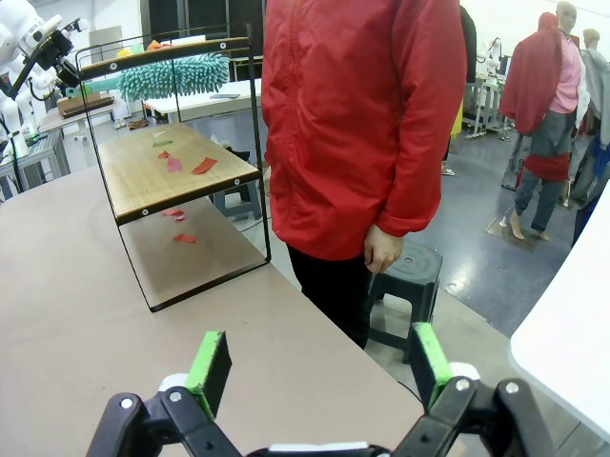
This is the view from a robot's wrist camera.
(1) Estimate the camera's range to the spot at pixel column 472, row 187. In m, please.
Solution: 2.80 metres
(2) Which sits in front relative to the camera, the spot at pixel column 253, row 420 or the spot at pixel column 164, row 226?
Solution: the spot at pixel column 253, row 420
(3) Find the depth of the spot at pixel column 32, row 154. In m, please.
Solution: 1.72 metres
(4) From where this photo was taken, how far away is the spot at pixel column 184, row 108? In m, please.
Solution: 1.64 metres
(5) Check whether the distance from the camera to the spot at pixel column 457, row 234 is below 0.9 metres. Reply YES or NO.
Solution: NO
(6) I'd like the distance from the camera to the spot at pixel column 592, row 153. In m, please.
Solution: 2.11 metres
